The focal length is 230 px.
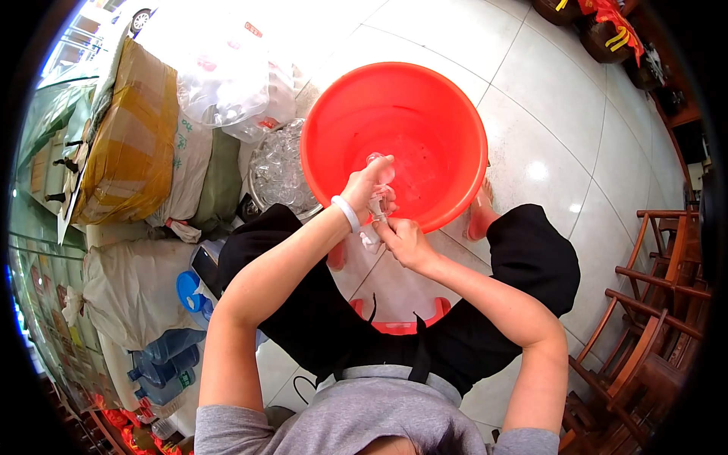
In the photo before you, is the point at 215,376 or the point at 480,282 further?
the point at 480,282

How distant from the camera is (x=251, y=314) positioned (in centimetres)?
25.7

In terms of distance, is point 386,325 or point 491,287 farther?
point 386,325

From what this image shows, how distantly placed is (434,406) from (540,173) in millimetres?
798

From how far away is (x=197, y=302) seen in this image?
1.479ft

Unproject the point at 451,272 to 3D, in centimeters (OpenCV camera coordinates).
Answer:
(12.0, 6.1, 29.7)

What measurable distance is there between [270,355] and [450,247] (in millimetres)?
861

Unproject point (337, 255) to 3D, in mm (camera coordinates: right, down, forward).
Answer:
(-72, 79, 678)

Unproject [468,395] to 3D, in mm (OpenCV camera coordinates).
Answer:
(426, 674, 681)

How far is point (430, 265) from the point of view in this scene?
0.309 m

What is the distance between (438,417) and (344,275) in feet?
1.883

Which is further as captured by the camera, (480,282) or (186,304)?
(186,304)

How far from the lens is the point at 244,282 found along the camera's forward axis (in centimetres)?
26.1

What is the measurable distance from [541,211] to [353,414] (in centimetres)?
51.6

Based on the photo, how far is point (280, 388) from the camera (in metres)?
0.829

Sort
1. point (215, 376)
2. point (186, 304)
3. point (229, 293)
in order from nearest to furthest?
point (215, 376) < point (229, 293) < point (186, 304)

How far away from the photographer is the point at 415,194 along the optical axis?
687 millimetres

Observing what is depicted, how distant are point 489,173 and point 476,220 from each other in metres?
0.201

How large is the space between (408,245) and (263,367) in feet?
3.172

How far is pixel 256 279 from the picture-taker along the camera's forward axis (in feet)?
0.874

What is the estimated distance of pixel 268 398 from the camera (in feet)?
2.712

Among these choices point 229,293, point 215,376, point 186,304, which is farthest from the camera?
point 186,304

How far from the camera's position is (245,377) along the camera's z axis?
0.661 feet
